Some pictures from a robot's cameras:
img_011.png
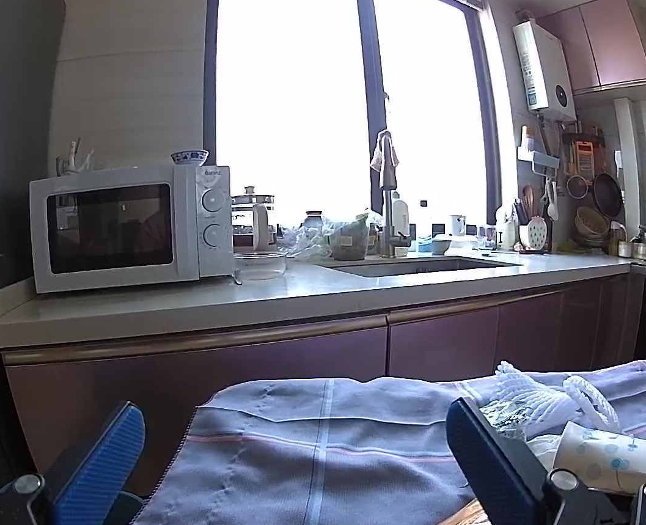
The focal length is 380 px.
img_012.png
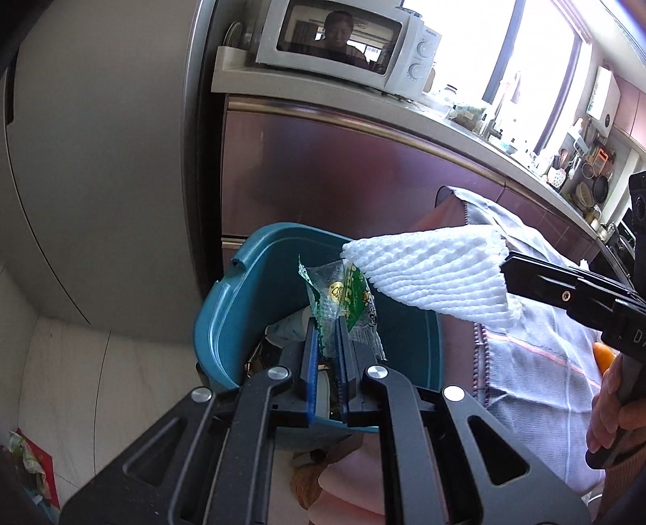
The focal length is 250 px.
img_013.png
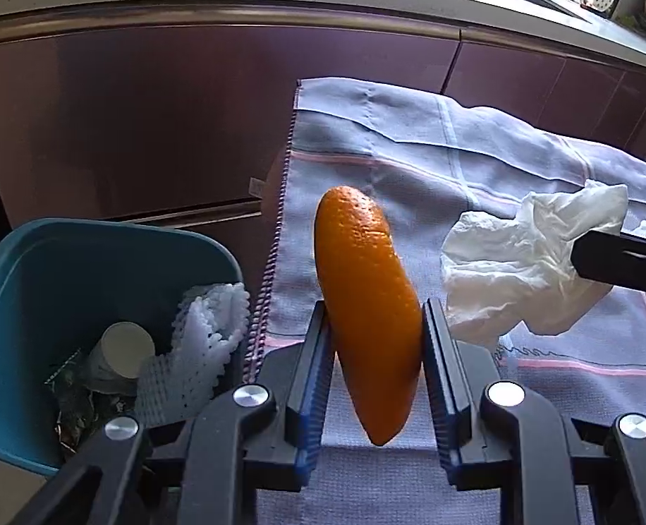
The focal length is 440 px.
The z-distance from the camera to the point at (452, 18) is 57.3 cm.
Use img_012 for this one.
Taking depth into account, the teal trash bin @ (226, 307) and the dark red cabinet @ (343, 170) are 38.4 cm apart.
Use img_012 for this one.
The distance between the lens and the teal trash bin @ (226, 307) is 18.5 cm.
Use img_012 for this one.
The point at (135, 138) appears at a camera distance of 26.5 cm.
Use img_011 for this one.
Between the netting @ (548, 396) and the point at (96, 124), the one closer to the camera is the netting @ (548, 396).
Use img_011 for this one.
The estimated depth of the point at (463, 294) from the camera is 81.7 cm.
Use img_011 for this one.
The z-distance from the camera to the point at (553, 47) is 161.7 cm.
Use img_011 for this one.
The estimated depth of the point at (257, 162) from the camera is 131.3 cm.
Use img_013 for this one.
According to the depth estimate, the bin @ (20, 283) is 27.4 cm from the camera.
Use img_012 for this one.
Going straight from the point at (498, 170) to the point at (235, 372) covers 72.3 cm.
